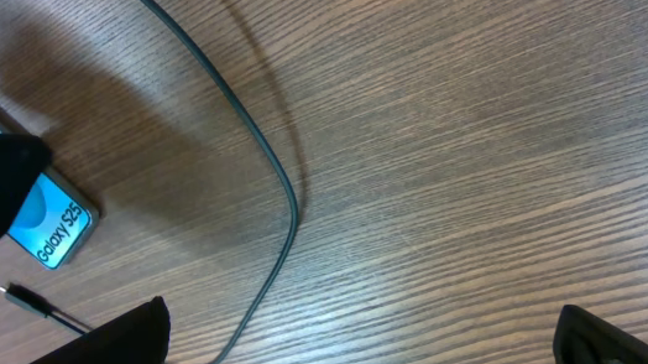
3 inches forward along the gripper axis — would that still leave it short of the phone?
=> Yes
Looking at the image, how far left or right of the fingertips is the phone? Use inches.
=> Left 7.6 inches
